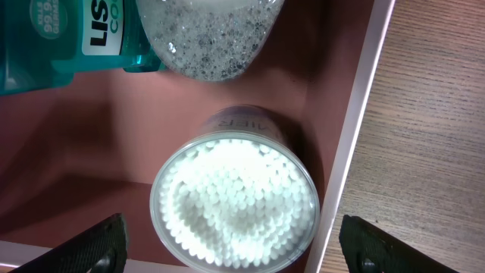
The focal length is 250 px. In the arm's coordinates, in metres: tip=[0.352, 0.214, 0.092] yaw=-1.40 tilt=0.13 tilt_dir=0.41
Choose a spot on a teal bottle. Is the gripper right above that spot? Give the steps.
Teal bottle: at (68, 37)
Where the gripper would land: (241, 196)
Error right in the image ≈ -0.050 m
Error up in the image ≈ 0.068 m
Image right, in the arm's axes = (cos(yaw), sin(yaw)) = (cos(-1.40), sin(-1.40)) = (0.170, -0.985)
Image up, in the arm's axes = (-sin(yaw), cos(yaw)) = (0.985, 0.170)
Move = error right × image right + error up × image up = -0.050 × (0.170, -0.985) + 0.068 × (0.985, 0.170) = (0.058, 0.061) m
Target = tip + move = (0.352, 0.214) + (0.058, 0.061) = (0.410, 0.275) m
Length of the move = √(0.058² + 0.061²) = 0.084 m
Lined up (within 0.02 m)? 0.084 ≥ 0.02, so no
